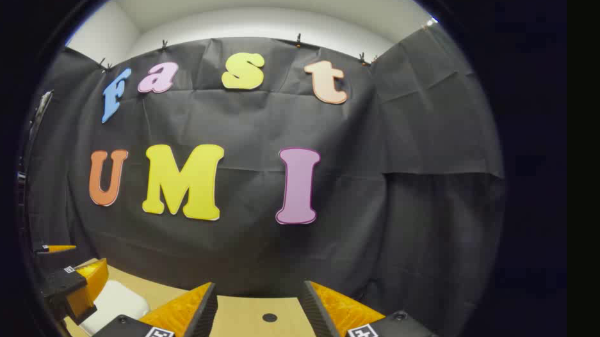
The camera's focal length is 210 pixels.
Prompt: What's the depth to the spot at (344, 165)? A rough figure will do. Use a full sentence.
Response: In this image, the depth of the spot at (344, 165) is roughly 852 mm.

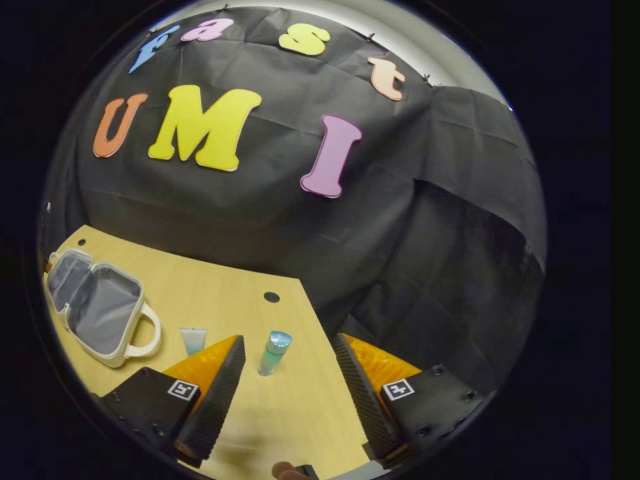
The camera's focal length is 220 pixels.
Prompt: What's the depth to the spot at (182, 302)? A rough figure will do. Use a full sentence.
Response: In this image, the depth of the spot at (182, 302) is roughly 448 mm.

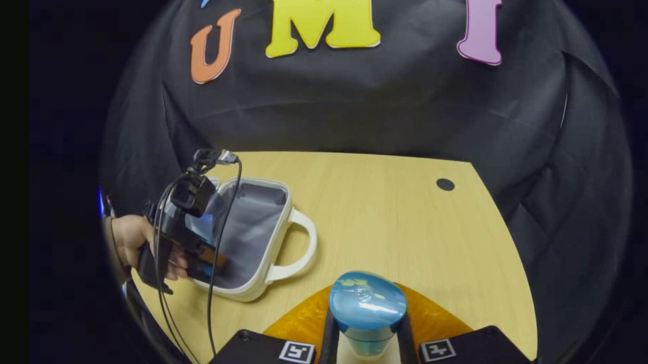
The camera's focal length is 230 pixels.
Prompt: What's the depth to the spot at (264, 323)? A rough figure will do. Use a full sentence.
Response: In this image, the depth of the spot at (264, 323) is roughly 289 mm.

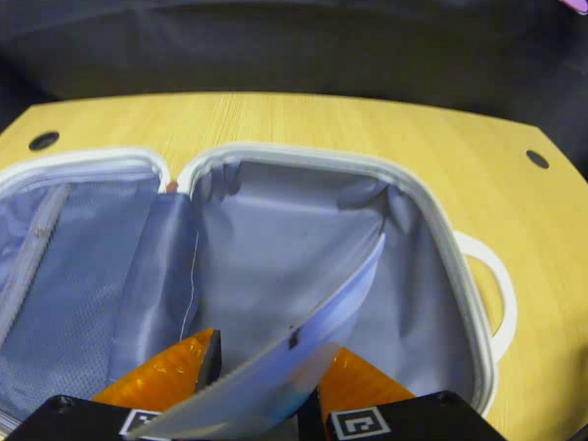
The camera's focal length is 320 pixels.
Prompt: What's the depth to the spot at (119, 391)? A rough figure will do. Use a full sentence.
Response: In this image, the depth of the spot at (119, 391) is roughly 78 mm.

